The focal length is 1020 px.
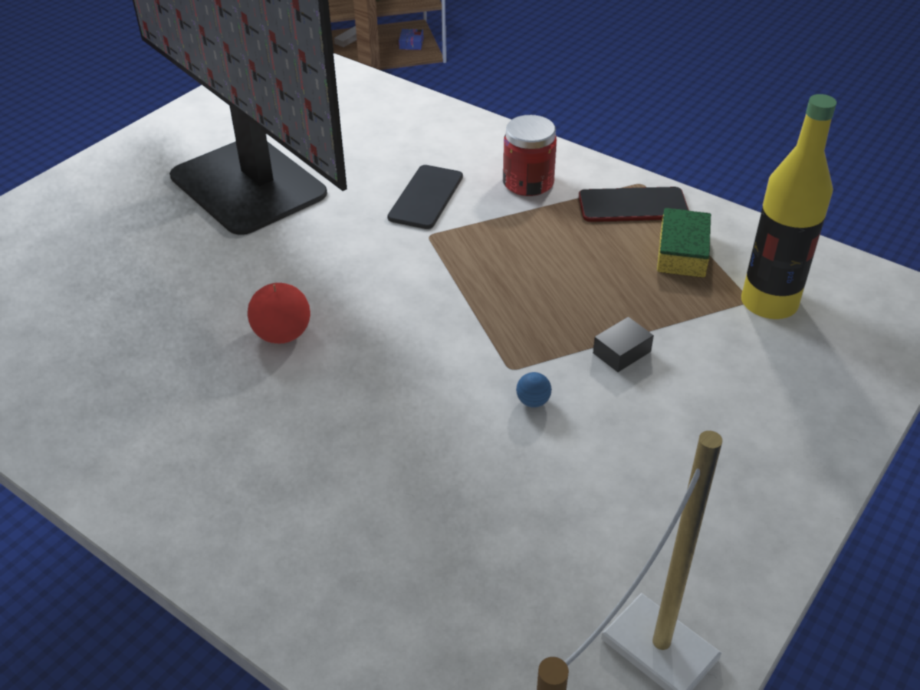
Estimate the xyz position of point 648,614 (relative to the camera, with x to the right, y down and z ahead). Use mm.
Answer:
(186, 266, 1009)

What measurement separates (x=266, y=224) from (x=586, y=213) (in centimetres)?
47.1

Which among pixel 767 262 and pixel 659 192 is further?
pixel 659 192

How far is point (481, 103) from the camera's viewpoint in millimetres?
3090

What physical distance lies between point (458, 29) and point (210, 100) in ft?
6.04

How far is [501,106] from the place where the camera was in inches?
120.98

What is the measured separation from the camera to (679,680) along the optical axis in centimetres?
95.8

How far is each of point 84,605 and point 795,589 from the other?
1.30 meters

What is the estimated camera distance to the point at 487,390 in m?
1.25

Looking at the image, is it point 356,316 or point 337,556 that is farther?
point 356,316

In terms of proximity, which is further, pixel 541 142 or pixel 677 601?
pixel 541 142

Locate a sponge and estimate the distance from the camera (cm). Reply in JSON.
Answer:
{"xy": [685, 242], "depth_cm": 140.2}

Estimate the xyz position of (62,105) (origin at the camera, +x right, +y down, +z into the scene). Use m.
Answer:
(-1.207, -0.728, 3.100)

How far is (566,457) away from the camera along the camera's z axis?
1.18m

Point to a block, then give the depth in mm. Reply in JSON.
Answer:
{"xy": [622, 344], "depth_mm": 1269}

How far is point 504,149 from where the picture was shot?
152.4 centimetres

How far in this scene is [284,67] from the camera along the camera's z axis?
4.248 ft

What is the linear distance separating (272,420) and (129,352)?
0.23m

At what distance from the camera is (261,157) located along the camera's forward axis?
5.023 feet
